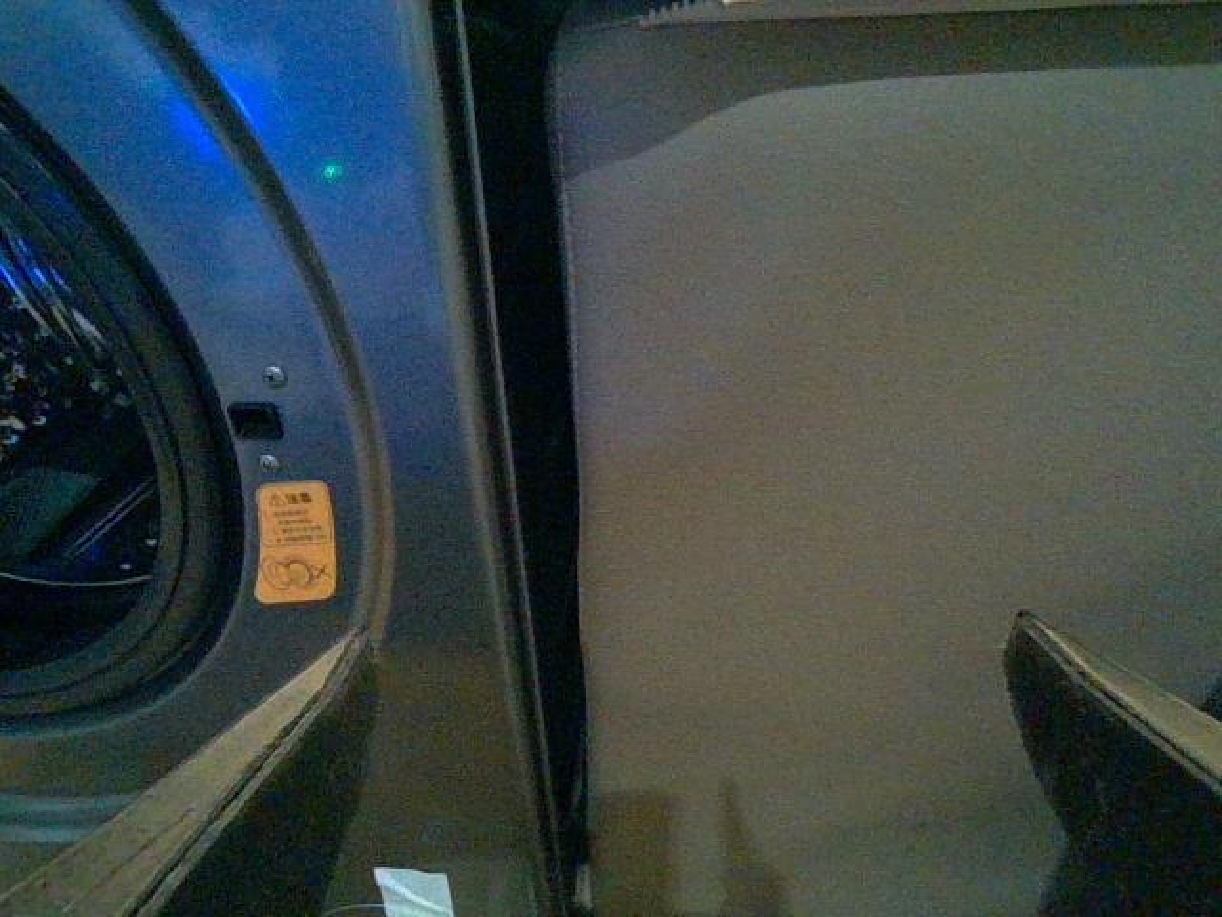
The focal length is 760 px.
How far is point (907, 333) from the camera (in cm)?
26.7
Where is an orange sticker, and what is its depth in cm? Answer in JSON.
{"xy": [296, 541], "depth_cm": 31.5}
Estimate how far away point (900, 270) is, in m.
0.256
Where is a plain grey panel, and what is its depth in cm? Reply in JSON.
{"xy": [879, 480], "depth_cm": 29.8}
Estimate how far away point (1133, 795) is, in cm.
7.8
